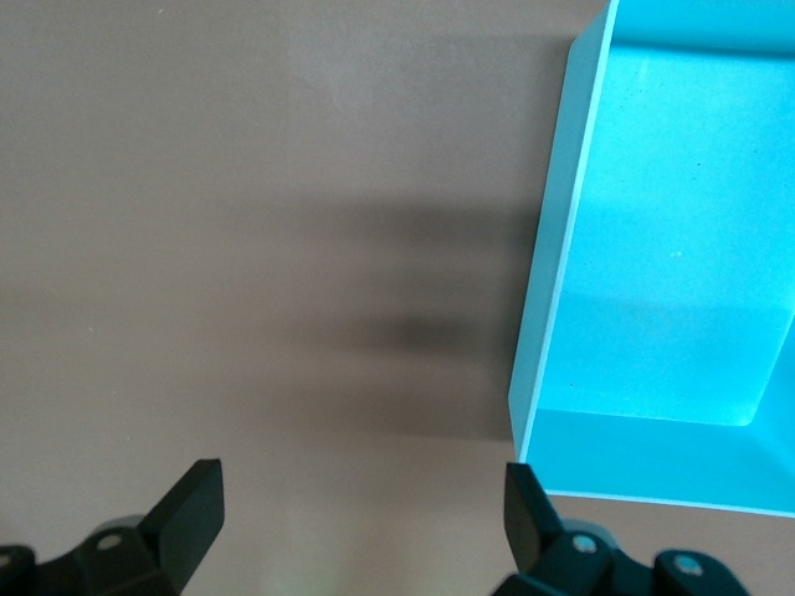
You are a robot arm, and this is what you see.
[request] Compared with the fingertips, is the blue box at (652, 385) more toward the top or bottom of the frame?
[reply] Top.
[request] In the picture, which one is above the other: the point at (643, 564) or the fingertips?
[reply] The fingertips.
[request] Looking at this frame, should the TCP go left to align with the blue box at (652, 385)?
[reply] no
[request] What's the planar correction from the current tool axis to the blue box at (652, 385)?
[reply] 0.235 m to the right / 0.045 m down.
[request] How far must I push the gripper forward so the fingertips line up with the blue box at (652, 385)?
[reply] Roughly 0.251 m.
